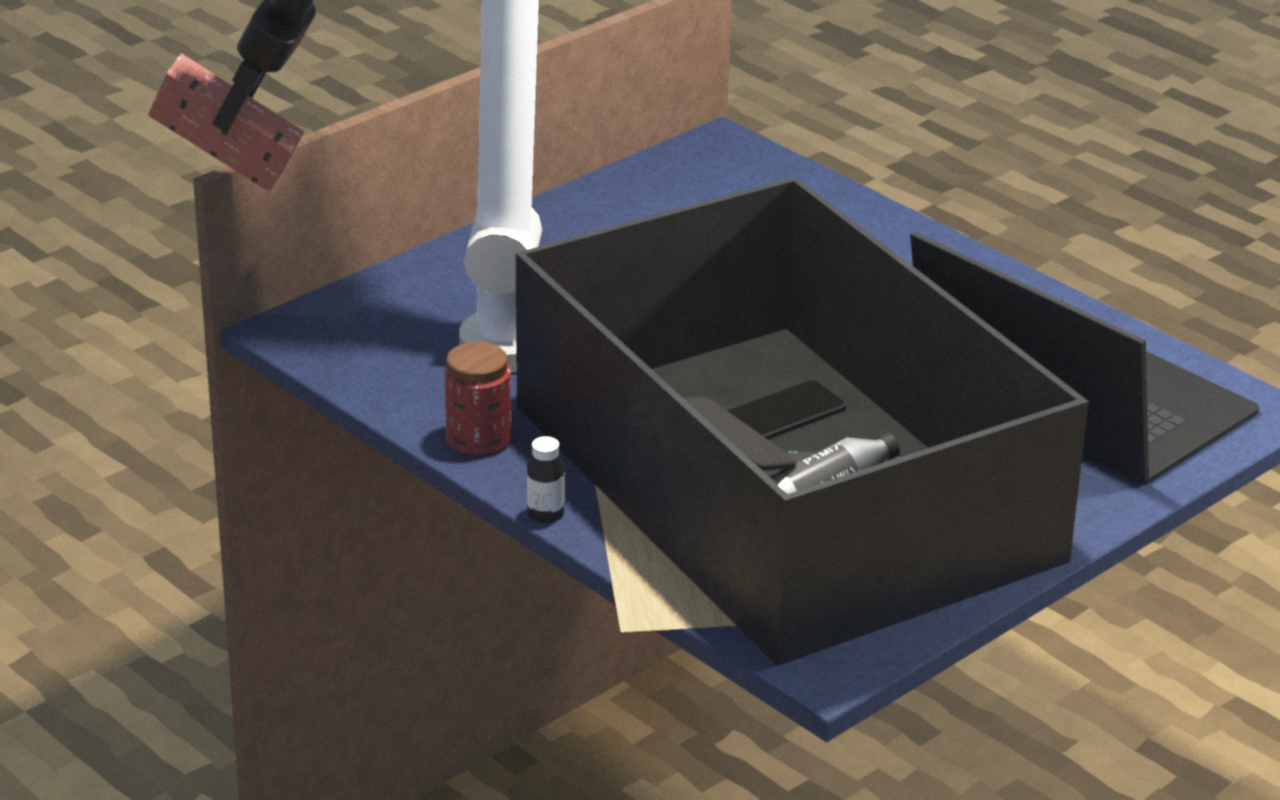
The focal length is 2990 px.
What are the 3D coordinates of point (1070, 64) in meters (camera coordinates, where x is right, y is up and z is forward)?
(0.963, 0.750, 6.691)

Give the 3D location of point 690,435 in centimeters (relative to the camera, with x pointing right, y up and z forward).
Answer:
(5.6, -3.9, 330.8)

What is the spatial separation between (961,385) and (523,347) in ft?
1.753

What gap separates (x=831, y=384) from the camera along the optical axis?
12.320 ft

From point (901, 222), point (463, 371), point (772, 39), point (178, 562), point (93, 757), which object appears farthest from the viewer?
point (772, 39)

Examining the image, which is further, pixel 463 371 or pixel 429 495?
pixel 429 495

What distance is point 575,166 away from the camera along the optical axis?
419.9 cm

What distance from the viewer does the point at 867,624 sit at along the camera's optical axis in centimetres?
331.5

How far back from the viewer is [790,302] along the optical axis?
3.839 meters

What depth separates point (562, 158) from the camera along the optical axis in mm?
4173

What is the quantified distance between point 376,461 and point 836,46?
285.4 centimetres

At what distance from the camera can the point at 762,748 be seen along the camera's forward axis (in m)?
4.646

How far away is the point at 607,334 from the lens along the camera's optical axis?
3.431m

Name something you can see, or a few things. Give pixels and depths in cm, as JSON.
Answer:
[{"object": "bottle", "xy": [545, 482], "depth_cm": 346.3}, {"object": "phone", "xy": [743, 436], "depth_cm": 344.7}]

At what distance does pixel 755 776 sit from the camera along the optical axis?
4589 mm

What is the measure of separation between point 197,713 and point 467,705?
46.7 cm

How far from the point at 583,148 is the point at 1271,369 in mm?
1921

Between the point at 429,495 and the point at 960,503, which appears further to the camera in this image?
the point at 429,495
